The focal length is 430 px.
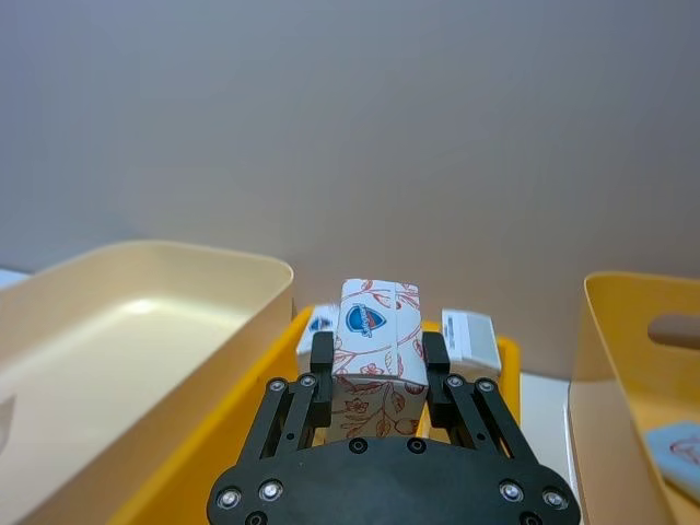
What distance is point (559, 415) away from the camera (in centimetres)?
36.1

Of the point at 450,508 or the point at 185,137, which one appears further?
the point at 185,137

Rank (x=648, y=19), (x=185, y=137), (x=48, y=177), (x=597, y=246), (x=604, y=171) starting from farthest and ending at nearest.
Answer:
(x=48, y=177) > (x=185, y=137) > (x=597, y=246) > (x=604, y=171) > (x=648, y=19)

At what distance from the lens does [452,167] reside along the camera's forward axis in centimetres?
36.6

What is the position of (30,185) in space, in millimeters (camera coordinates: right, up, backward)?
(-423, 102, -559)

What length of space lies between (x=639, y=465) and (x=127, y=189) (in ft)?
1.745

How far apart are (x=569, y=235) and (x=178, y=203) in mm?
400

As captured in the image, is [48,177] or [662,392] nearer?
[662,392]

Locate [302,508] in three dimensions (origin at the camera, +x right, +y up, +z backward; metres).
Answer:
(-0.012, -0.058, -0.101)

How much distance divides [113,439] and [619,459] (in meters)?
0.262

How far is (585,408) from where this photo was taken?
0.973ft

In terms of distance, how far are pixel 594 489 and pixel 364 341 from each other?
0.672 ft

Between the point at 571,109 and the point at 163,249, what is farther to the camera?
the point at 163,249

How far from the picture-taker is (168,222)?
50.0cm

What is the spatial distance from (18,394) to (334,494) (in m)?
0.411

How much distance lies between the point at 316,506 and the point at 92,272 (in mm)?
475

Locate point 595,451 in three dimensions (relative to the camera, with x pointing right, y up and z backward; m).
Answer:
(0.148, -0.115, -0.259)

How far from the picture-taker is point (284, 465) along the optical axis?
0.364 ft

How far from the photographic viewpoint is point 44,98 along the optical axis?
0.493 meters

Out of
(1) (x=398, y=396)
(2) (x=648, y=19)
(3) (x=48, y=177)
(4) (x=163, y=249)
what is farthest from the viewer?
(3) (x=48, y=177)

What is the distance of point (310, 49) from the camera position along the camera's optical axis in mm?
370

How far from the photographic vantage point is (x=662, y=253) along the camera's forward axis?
0.335m

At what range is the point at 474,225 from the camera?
1.240 feet
